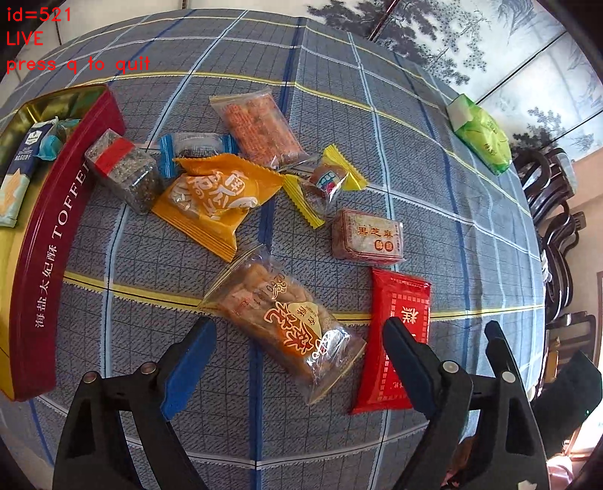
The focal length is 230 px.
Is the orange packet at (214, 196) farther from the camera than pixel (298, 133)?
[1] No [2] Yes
1

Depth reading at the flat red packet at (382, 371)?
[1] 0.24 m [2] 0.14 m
2

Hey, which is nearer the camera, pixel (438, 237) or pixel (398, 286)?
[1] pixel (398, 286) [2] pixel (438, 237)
1

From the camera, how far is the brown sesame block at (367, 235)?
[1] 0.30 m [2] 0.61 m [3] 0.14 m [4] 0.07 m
3

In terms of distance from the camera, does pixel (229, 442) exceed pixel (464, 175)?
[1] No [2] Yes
1

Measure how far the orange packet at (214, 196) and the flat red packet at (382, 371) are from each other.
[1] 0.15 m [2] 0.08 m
1

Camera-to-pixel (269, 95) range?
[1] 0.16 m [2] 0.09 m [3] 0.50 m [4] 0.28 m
1

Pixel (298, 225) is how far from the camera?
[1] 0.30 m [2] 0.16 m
2

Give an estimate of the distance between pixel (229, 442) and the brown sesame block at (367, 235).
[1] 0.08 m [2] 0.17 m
2

